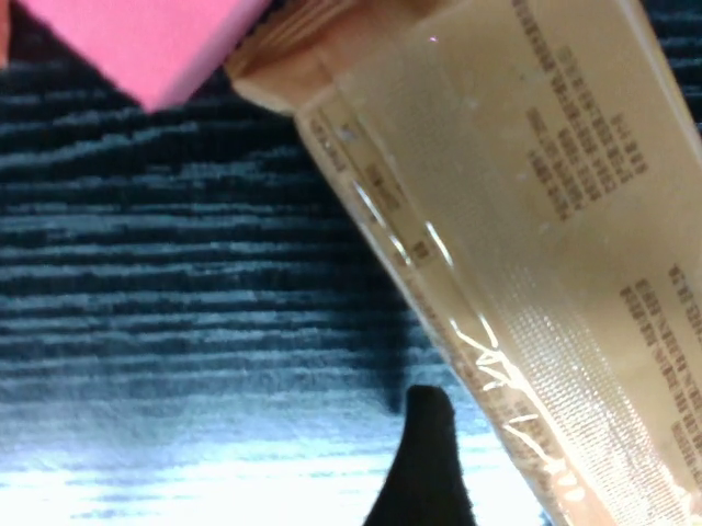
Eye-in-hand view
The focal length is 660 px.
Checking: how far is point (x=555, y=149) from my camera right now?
10.0 centimetres
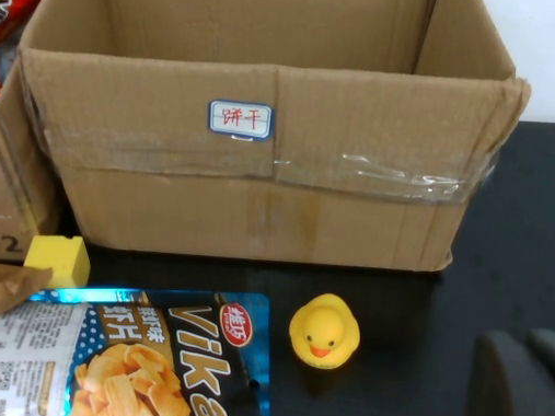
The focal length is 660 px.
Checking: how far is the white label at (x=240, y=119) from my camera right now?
39.2 centimetres
